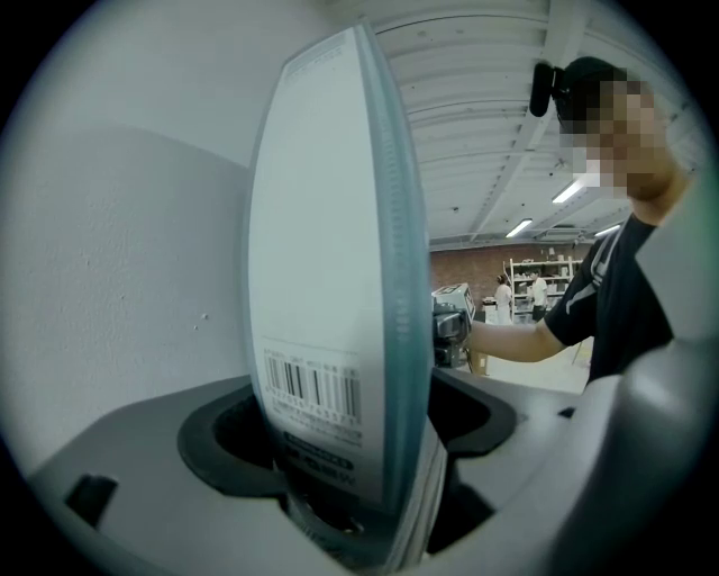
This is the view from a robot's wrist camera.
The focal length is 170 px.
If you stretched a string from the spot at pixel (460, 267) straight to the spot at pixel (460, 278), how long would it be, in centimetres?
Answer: about 35.9 centimetres
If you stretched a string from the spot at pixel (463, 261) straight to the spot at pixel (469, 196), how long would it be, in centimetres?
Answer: about 289.5 centimetres
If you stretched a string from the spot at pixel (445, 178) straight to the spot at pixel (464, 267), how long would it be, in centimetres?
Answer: about 364.3 centimetres
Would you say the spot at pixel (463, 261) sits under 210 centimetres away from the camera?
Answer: no
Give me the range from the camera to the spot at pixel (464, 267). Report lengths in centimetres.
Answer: about 485.9 centimetres
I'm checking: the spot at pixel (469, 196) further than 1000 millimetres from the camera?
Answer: yes
